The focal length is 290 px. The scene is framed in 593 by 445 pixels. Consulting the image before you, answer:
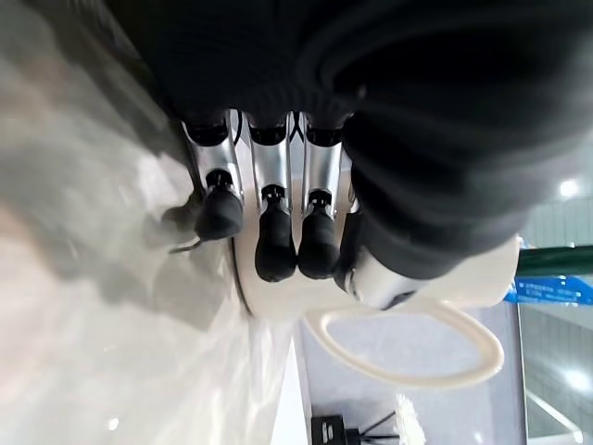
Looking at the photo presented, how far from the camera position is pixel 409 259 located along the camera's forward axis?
7.5 cm

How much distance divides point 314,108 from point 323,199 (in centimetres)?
6.4

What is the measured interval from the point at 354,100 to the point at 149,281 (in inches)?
2.84

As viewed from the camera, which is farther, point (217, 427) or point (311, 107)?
point (217, 427)

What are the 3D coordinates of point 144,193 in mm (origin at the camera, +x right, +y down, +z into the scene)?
(-45, -13, 82)

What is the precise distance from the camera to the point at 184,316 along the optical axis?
0.331 ft

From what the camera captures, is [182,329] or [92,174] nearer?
[92,174]

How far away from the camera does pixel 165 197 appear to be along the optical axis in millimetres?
93

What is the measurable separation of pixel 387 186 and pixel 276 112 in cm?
3.8

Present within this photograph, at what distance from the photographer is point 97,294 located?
0.065 metres

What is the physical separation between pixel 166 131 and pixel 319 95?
0.056 m

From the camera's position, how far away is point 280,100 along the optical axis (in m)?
0.072

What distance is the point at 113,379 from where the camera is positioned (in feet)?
0.223

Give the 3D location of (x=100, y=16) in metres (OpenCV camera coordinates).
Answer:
(-0.046, -0.052, 0.066)

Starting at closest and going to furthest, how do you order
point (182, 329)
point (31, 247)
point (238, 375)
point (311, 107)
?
point (31, 247) < point (311, 107) < point (182, 329) < point (238, 375)

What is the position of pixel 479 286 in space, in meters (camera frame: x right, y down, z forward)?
(0.086, 0.023, 0.140)

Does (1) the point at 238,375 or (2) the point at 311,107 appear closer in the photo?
(2) the point at 311,107

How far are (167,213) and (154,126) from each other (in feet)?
0.087

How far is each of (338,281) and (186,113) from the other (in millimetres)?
82

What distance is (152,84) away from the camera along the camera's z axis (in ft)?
0.284

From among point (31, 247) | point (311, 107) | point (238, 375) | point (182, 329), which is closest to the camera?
point (31, 247)

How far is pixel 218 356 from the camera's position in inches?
4.87

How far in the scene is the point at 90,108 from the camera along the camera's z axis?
6.5cm
